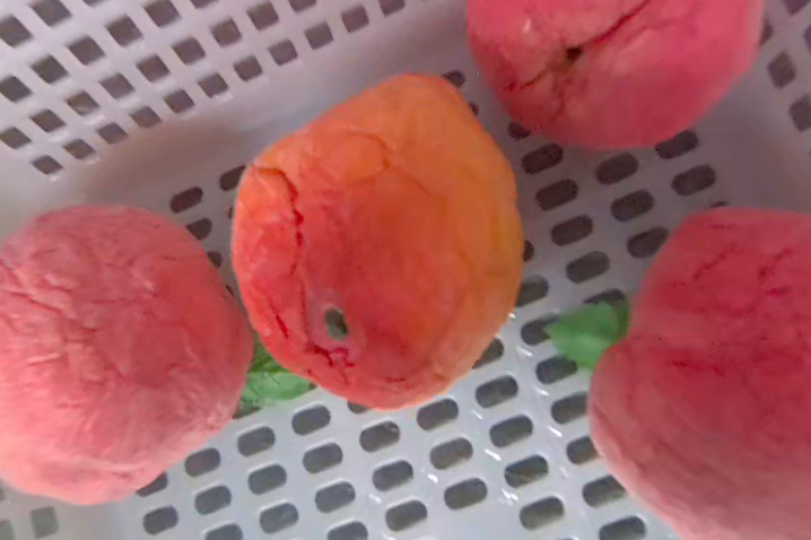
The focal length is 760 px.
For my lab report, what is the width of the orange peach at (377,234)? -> roughly 6 centimeters
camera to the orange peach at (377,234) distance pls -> roughly 15 centimeters
